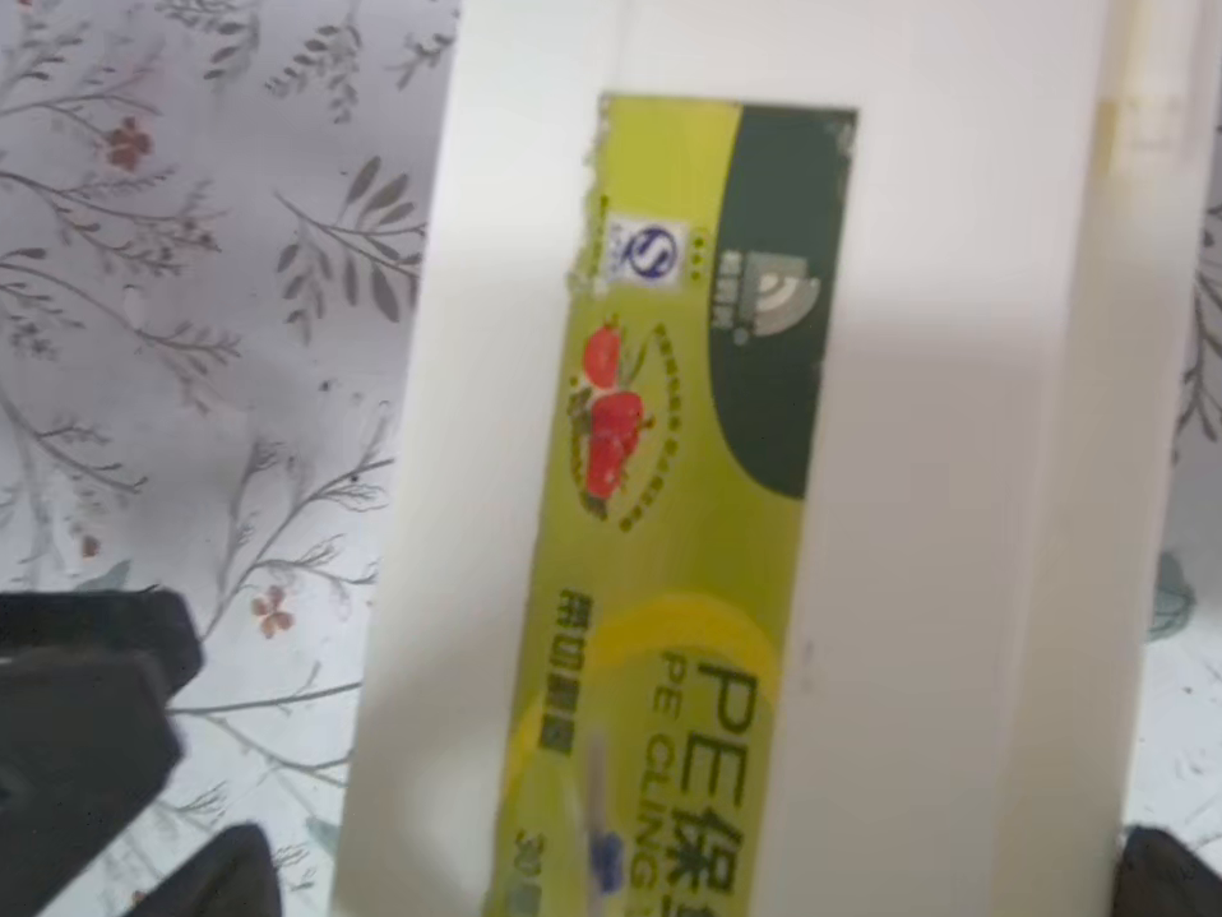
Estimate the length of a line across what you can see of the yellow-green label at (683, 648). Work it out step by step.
Real span ≈ 3.2 cm
Opposite edges: (524, 627), (783, 662)
Span in the image = √((783 − 524)² + (662 − 627)²) = 261 px
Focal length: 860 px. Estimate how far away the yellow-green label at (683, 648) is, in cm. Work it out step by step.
Distance = focal length × real span / span in the image = 860 × 3.2 / 261 = 10.5 cm
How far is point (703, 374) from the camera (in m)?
0.102
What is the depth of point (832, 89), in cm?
10.1
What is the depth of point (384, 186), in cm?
21.4
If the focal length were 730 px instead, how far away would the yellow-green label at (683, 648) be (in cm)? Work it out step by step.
Distance = focal length × real span / span in the image = 730 × 3.2 / 261 = 9.0 cm
